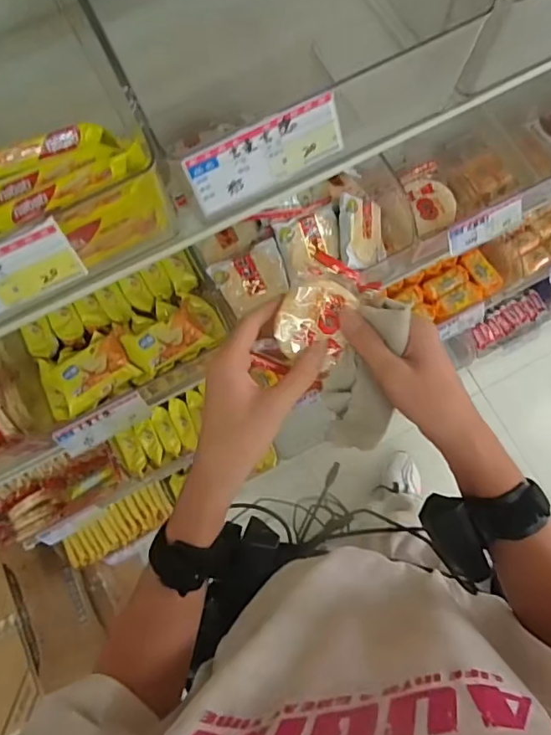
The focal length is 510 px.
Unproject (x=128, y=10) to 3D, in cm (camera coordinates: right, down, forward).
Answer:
(-15.0, -36.6, 49.8)

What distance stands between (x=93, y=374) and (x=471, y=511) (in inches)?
16.77

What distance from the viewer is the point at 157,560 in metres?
0.402

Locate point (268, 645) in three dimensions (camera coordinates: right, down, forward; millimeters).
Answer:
(-5, 207, 398)

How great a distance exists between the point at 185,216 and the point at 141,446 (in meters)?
0.547

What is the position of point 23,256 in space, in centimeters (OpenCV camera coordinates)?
(-15.3, -6.8, 30.7)

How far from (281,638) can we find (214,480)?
0.447ft

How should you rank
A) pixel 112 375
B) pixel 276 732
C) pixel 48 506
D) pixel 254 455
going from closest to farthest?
pixel 276 732
pixel 254 455
pixel 112 375
pixel 48 506

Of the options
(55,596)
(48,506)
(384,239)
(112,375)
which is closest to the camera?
(112,375)

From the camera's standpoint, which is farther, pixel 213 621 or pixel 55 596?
pixel 55 596

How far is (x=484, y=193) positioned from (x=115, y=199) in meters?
0.803

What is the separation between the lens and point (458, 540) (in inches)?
16.19

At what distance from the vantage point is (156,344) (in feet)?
1.973

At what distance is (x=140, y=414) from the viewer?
2.001 ft

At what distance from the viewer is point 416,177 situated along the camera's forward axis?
0.663m

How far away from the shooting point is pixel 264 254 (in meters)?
0.587

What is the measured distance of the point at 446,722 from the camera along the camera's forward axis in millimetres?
275

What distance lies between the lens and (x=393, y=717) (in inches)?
11.35

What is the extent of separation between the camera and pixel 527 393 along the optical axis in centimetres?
253.4

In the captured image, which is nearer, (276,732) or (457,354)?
(276,732)

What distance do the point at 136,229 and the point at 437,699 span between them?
0.349 metres

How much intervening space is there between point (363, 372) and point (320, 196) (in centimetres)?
28.8

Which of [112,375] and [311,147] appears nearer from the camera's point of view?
[311,147]
